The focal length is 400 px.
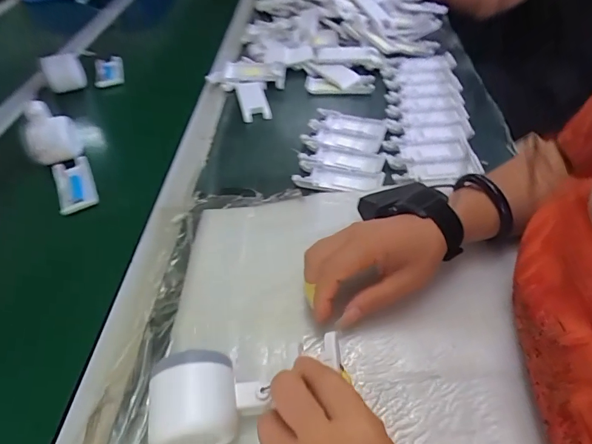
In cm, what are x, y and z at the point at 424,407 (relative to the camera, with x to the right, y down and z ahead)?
(9.6, 13.8, 30.0)

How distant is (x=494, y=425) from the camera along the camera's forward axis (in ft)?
0.95

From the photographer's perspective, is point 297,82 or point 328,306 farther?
point 297,82

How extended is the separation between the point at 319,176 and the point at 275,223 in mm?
95

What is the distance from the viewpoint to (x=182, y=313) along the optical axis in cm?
36.5

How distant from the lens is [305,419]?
0.736 feet

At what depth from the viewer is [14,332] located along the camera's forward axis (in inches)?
26.22

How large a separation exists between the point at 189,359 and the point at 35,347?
56.1 centimetres

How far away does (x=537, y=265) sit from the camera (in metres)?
0.31

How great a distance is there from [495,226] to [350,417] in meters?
0.24

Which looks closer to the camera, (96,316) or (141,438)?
(141,438)

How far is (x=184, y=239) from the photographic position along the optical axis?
17.05 inches

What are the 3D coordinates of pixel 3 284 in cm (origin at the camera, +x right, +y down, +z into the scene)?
(-46.2, 9.8, 63.9)

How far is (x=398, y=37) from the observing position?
29.30 inches

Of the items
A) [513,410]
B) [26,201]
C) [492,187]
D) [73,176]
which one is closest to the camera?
[513,410]

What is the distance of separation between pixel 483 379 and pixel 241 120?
46.3 cm

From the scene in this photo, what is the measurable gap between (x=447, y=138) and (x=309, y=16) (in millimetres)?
378

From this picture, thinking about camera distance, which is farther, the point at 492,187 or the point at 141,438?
the point at 492,187

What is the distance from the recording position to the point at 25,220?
59.7 cm

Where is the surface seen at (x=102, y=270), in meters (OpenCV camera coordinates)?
(-0.316, 0.080, 0.661)

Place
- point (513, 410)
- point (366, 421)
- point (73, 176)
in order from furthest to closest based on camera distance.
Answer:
point (73, 176) > point (513, 410) > point (366, 421)

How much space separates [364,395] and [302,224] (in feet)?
0.61

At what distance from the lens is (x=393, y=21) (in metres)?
0.76
